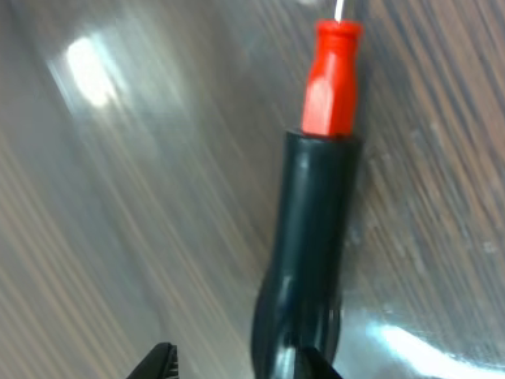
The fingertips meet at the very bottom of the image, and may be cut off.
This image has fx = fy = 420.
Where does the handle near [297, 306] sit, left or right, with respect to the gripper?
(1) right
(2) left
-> (1) right
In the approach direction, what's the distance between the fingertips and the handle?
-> 0.6 inches
